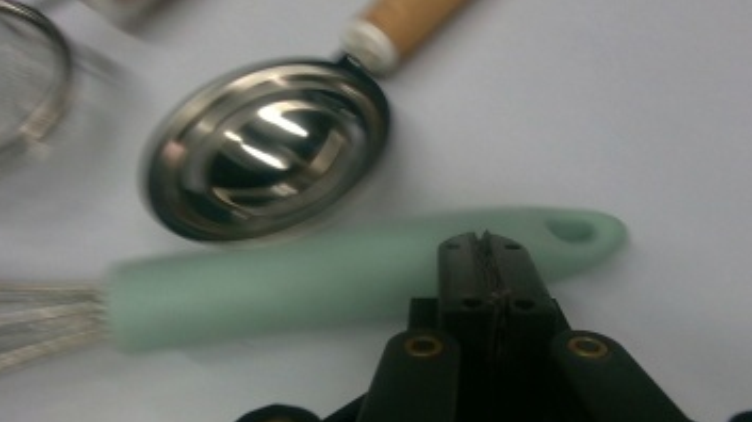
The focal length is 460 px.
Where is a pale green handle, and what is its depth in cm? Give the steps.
Position in the image: (344, 278)
Endpoints: (107, 316), (625, 235)
Size in pixels = √((625 − 107)² + (316 − 235)²) = 524 px
True size ≈ 14.2 cm
Depth = focal length × true size ÷ size in pixels = 460 × 14.2 ÷ 524 = 12.5 cm
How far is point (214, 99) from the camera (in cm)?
14.4
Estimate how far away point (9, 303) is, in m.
0.13
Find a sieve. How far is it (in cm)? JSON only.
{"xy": [20, 107], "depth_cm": 15.5}
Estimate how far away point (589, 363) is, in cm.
6.9
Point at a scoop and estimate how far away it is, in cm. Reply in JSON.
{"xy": [271, 141], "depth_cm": 13.9}
